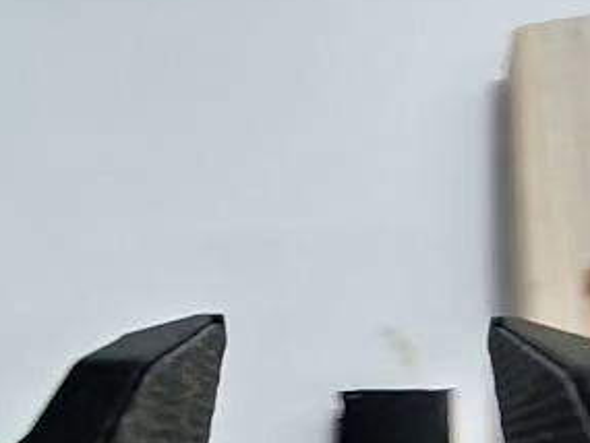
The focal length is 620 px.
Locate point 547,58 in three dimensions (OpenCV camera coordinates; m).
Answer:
(0.083, -0.053, 0.209)

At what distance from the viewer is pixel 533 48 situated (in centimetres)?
21.4

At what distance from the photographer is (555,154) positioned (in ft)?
0.588

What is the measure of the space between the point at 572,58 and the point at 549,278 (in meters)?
0.091

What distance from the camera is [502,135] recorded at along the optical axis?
0.209 meters

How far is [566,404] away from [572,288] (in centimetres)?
9.2

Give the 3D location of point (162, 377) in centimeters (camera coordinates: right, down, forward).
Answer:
(-1.6, 1.9, 7.4)

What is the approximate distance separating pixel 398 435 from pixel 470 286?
0.050 metres

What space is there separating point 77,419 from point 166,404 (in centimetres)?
1.2

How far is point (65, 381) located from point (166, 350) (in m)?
0.012

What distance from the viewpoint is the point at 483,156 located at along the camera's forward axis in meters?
0.201

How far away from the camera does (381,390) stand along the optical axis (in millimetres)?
149

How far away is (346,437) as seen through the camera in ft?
0.458

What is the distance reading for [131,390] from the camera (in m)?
0.069

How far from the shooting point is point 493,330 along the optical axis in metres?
0.092

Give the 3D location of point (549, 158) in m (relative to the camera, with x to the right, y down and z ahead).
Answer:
(0.073, -0.018, 0.179)

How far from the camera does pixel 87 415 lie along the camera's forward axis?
0.214 ft
